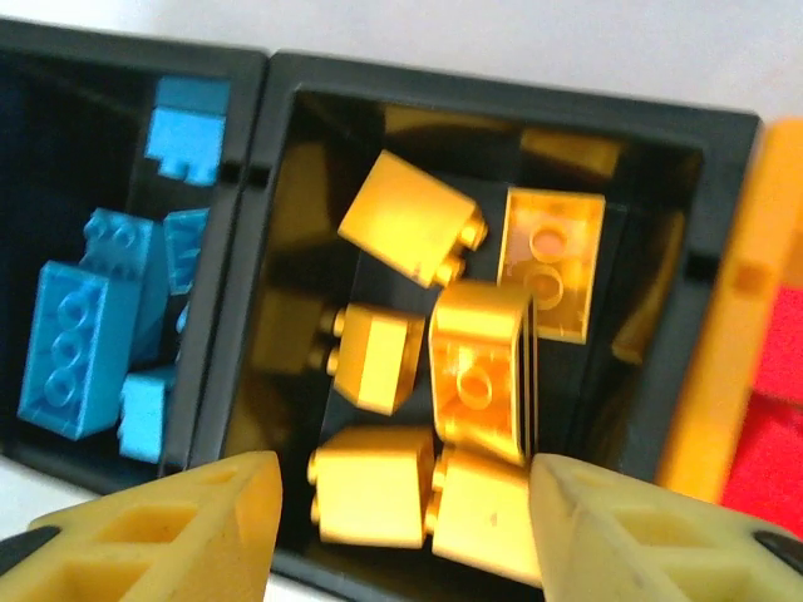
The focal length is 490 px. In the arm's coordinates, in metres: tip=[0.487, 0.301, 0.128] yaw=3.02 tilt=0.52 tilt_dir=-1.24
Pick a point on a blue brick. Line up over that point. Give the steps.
Blue brick: pixel (146, 389)
Where the gripper would land: (459, 398)
Error right in the image: about -0.128 m
Error up in the image: about -0.003 m
Image right, in the arm's axes = (cos(yaw), sin(yaw)) = (cos(3.02), sin(3.02)) = (-0.993, 0.121)
Image up, in the arm's axes = (-sin(yaw), cos(yaw)) = (-0.121, -0.993)
Move = error right * image right + error up * image up = -0.128 * (-0.993, 0.121) + (-0.003) * (-0.121, -0.993) = (0.127, -0.013) m
Goal = tip + move = (0.487, 0.301) + (0.127, -0.013) = (0.614, 0.288) m
Distance to move = sqrt(0.127^2 + (-0.013)^2) = 0.128 m
Lined up already (within 0.02 m)? 0.128 >= 0.02, so no
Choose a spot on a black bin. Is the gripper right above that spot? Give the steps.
Black bin: pixel (330, 113)
Where the gripper would land: (459, 398)
Error right in the image: about -0.035 m
Error up in the image: about 0.089 m
Image right, in the arm's axes = (cos(yaw), sin(yaw)) = (cos(3.02), sin(3.02)) = (-0.993, 0.121)
Image up, in the arm's axes = (-sin(yaw), cos(yaw)) = (-0.121, -0.993)
Move = error right * image right + error up * image up = -0.035 * (-0.993, 0.121) + 0.089 * (-0.121, -0.993) = (0.024, -0.093) m
Goal = tip + move = (0.487, 0.301) + (0.024, -0.093) = (0.511, 0.208) m
Distance to move = sqrt(0.024^2 + (-0.093)^2) = 0.096 m
Lined up (within 0.02 m)? 0.096 >= 0.02, so no
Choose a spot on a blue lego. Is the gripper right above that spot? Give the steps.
Blue lego: pixel (82, 331)
Where the gripper would land: (459, 398)
Error right in the image: about -0.151 m
Error up in the image: about 0.020 m
Image right, in the arm's axes = (cos(yaw), sin(yaw)) = (cos(3.02), sin(3.02)) = (-0.993, 0.121)
Image up, in the arm's axes = (-sin(yaw), cos(yaw)) = (-0.121, -0.993)
Move = error right * image right + error up * image up = -0.151 * (-0.993, 0.121) + 0.020 * (-0.121, -0.993) = (0.148, -0.038) m
Goal = tip + move = (0.487, 0.301) + (0.148, -0.038) = (0.635, 0.263) m
Distance to move = sqrt(0.148^2 + (-0.038)^2) = 0.153 m
Lined up (within 0.02 m)? 0.153 >= 0.02, so no
